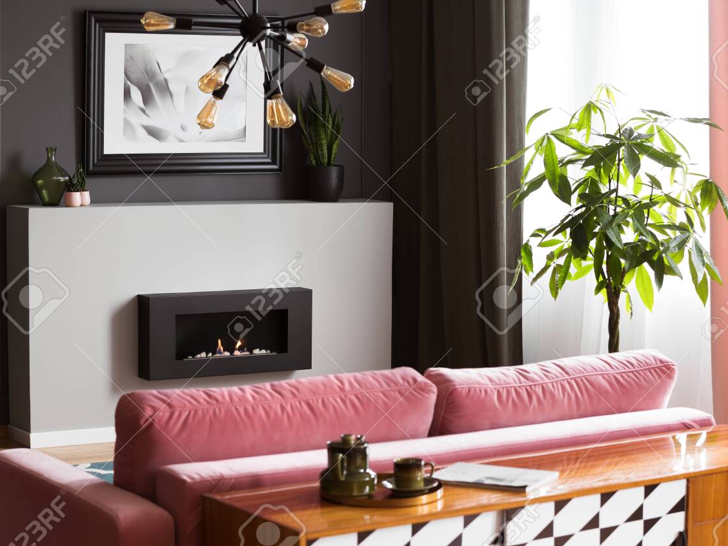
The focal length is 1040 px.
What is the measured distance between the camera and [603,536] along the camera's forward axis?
2237mm

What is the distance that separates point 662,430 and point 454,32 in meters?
3.53

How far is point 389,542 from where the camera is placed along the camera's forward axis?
1.95m

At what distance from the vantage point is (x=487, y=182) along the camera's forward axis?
549 cm

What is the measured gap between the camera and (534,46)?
544cm

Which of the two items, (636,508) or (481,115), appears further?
(481,115)

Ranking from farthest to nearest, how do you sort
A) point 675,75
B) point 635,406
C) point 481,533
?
point 675,75 → point 635,406 → point 481,533

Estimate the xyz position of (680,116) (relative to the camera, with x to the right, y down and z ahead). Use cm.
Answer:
(142, -70, 462)

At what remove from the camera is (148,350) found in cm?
534

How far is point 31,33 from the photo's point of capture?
18.1 ft

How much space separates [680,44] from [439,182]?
1683 mm

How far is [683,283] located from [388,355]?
200cm

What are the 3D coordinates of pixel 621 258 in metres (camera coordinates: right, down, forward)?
(0.92, -0.05, 3.70)

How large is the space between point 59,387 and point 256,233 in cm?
132

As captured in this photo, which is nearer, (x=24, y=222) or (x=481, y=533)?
(x=481, y=533)

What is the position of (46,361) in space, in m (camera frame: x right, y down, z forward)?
(-1.59, 0.44, 5.21)

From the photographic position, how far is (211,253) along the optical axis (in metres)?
5.60

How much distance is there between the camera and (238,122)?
6033mm

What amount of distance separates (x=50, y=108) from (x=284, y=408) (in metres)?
3.79

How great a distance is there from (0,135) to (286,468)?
3877 millimetres

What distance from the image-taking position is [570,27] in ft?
17.3

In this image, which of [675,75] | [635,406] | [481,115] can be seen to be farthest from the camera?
[481,115]

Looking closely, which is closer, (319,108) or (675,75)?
(675,75)
